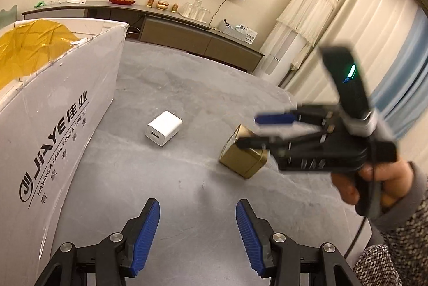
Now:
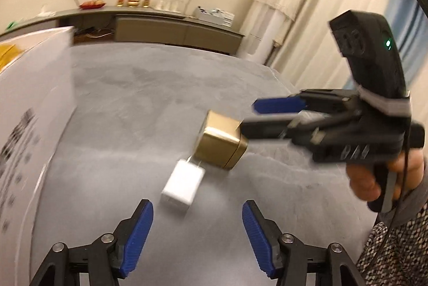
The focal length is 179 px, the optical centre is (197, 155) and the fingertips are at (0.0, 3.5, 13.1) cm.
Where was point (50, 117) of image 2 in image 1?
[97, 104]
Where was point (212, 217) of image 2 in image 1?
[228, 220]
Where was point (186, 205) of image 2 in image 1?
[207, 208]
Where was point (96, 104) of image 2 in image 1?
[133, 100]
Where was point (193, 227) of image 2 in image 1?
[210, 229]
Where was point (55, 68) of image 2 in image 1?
[111, 58]
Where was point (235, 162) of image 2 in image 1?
[253, 173]
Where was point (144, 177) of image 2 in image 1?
[176, 176]
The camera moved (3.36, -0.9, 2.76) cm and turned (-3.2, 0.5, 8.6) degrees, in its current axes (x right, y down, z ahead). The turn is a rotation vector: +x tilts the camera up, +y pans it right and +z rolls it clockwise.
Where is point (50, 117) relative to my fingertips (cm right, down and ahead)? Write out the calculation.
In image 1: (97, 104)
Lens distortion: too large to triangulate
Depth ≈ 13.7 cm
Right of the camera ≈ -15.3 cm
Down from the camera ≈ -4.0 cm
Offset = (right, down, depth) - fingertips = (-15.3, -4.0, 13.7) - (0.0, 3.5, 13.1) = (-15.3, -7.5, 0.6) cm
If I closed now, would that point be between the fingertips? no
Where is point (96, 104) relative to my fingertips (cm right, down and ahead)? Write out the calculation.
In image 1: (133, 100)
Lens distortion: too large to triangulate
Depth ≈ 23.0 cm
Right of the camera ≈ -15.1 cm
Down from the camera ≈ -7.7 cm
Offset = (right, down, depth) - fingertips = (-15.1, -7.7, 23.0) - (0.0, 3.5, 13.1) = (-15.1, -11.2, 9.9) cm
If I closed now, would that point be between the fingertips? no
